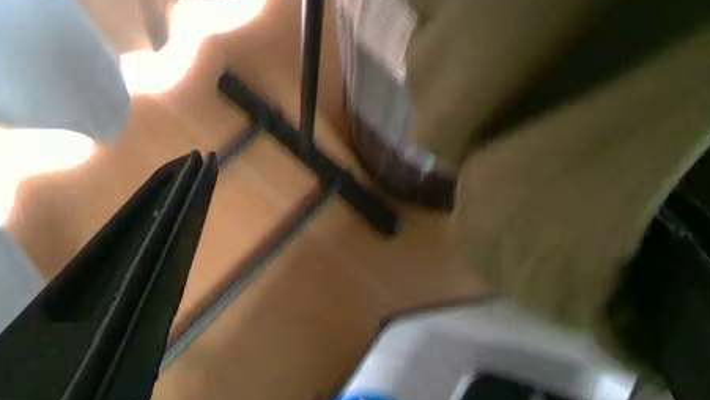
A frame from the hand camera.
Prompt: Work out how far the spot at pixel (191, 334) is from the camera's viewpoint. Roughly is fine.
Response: 712 mm.

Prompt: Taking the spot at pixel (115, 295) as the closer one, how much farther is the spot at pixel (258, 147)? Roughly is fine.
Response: 719 mm.

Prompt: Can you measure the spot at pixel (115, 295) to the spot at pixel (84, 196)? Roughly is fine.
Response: 742 mm.

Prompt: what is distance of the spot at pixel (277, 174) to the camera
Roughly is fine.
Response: 814 mm.

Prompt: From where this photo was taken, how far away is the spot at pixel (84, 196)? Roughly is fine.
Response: 759 mm.

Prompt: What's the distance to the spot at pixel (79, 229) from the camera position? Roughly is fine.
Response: 743 mm.

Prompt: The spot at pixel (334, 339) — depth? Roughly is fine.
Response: 739 mm.

